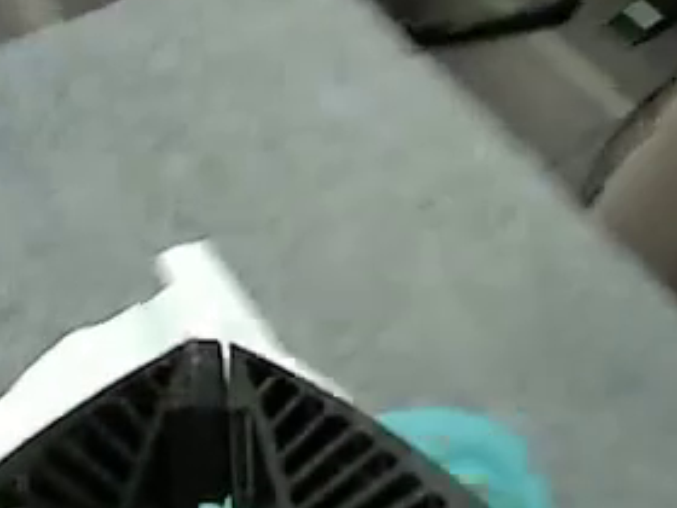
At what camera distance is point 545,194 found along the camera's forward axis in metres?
0.567

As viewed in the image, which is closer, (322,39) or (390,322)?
(390,322)

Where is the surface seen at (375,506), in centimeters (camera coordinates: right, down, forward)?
(0.3, 2.3, 10.3)

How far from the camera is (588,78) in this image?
1665 mm

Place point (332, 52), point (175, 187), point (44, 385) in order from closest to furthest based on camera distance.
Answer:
point (44, 385), point (175, 187), point (332, 52)

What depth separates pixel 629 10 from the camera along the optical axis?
69.61 inches

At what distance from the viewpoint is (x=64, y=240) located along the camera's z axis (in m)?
0.497

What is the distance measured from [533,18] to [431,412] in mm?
1353

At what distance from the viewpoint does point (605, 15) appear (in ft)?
5.785

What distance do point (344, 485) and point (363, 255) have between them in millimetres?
419

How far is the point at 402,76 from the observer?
23.82 inches

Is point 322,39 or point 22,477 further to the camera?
point 322,39

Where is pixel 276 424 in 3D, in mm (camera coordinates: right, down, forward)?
(-6, 18, 116)

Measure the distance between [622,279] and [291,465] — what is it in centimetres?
45.5

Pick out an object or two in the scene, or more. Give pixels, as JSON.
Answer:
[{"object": "crumpled teal shirt", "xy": [479, 458]}]

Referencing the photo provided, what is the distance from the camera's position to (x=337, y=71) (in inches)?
23.60

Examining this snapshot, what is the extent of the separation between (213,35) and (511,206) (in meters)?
0.188

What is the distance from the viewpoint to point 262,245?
0.515m
